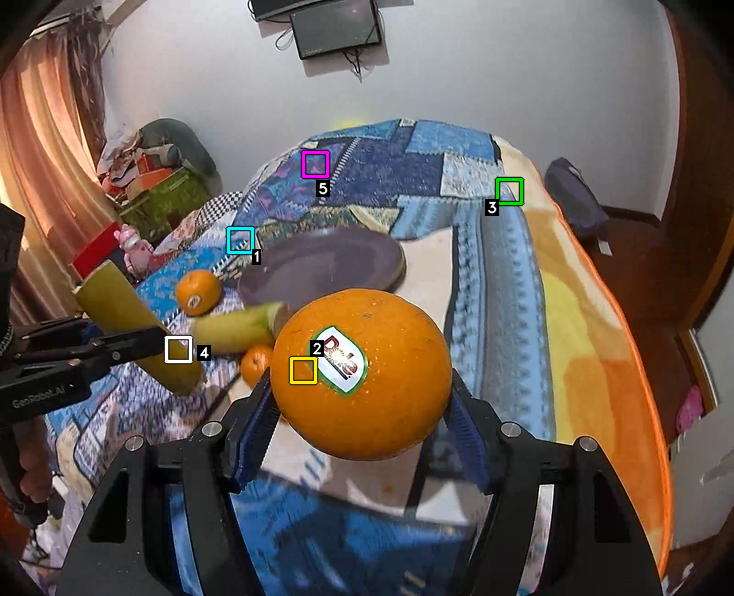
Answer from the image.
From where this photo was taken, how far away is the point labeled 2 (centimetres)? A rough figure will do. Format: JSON {"answer_cm": 8}
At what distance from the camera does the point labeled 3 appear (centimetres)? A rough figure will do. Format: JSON {"answer_cm": 40}
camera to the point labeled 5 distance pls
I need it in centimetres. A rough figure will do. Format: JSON {"answer_cm": 57}
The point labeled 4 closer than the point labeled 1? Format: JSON {"answer": true}
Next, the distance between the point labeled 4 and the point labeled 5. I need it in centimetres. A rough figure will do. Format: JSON {"answer_cm": 53}
